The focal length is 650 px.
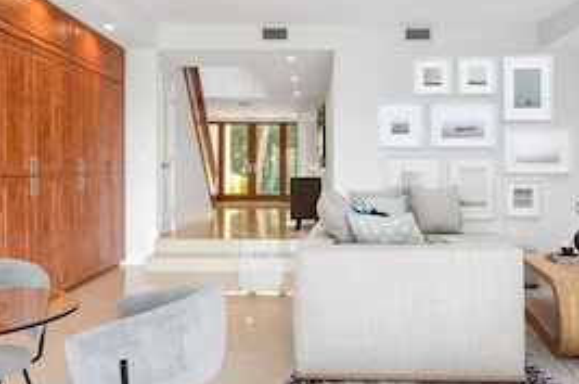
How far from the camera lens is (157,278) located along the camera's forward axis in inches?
270

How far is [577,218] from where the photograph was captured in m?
7.36

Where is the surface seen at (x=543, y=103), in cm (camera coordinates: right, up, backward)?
(289, 102, -731)

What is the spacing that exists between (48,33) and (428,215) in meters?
3.90

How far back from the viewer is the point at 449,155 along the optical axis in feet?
24.3

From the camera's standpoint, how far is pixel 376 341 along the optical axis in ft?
11.2

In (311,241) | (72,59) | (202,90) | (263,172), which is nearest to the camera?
(311,241)

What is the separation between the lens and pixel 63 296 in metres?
2.11

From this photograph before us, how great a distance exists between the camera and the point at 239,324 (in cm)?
484

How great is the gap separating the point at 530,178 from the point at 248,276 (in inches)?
134

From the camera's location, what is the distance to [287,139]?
16644 millimetres

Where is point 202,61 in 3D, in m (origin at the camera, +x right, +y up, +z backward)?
(-1.08, 1.65, -8.21)

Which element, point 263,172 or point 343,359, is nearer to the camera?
point 343,359

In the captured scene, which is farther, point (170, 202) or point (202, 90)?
point (202, 90)

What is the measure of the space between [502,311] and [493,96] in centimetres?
452

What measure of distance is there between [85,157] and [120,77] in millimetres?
1391

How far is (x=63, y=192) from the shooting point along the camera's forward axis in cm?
598

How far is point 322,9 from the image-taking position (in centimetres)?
670

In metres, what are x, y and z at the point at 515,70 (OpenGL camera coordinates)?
(2.57, 1.39, -7.32)

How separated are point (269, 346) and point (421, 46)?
14.4 feet

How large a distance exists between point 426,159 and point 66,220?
153 inches

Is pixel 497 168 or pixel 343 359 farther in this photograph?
pixel 497 168

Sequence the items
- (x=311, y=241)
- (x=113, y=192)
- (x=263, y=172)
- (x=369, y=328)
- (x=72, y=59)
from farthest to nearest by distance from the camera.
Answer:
(x=263, y=172) > (x=113, y=192) > (x=72, y=59) > (x=311, y=241) > (x=369, y=328)
